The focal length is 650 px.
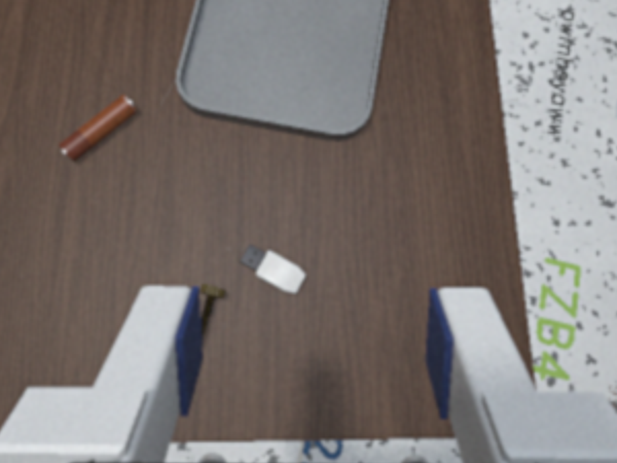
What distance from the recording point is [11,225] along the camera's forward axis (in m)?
0.390

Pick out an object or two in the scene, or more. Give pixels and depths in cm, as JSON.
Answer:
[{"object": "bolt", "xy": [208, 305], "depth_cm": 37.9}, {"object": "battery", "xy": [97, 128], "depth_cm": 39.2}, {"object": "plug", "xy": [274, 268], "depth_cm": 38.7}, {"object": "tray", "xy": [286, 27], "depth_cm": 42.5}]

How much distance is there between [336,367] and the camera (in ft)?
1.267

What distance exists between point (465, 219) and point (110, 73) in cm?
24.7

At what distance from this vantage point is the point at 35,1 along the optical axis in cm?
42.1

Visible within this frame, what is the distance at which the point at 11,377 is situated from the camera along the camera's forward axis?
1.226 feet

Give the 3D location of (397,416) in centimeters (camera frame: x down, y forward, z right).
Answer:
(10.2, 38.3, 5.0)

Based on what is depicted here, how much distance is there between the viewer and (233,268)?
39.4cm

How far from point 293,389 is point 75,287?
14.0 cm

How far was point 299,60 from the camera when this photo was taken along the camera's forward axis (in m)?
0.421

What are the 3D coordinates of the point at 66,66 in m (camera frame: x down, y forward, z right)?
(-0.108, 0.413, -0.158)

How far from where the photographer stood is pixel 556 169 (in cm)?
42.0

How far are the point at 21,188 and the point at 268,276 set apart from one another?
161 mm

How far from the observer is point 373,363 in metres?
0.388
